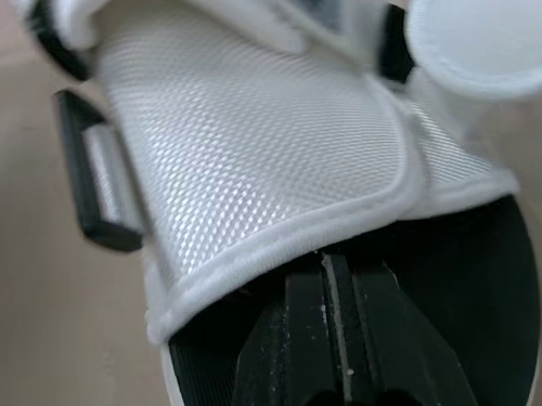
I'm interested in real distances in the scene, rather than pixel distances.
**How far from the spot at (300, 292) is the spot at (213, 396)?**
3cm

**Where along the depth axis is the spot at (300, 292), counting from the camera?**
7cm

**The spot at (61, 99) and the spot at (348, 323): distance?**
8cm

**I'd like to know which is nearer the camera: the spot at (166, 128) or the spot at (348, 323).**
the spot at (348, 323)

**How much is the distance from the spot at (166, 128) to the spot at (506, 316)?**
9cm

**What's the depth of the spot at (61, 99) in this frame?**
9cm

